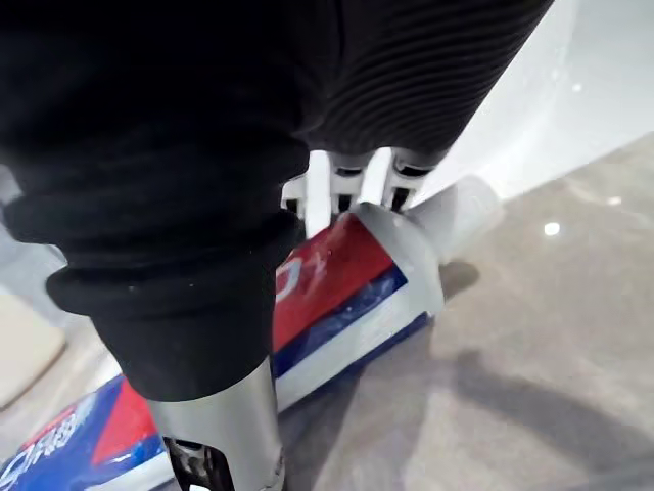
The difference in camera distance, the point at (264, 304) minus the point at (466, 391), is -2.5 centimetres.
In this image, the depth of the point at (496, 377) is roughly 8.5 centimetres.
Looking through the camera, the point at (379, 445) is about 8.6 centimetres away.
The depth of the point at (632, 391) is 6.9 centimetres.
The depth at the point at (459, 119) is 8.0 centimetres.
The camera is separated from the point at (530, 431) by 7.2 centimetres.
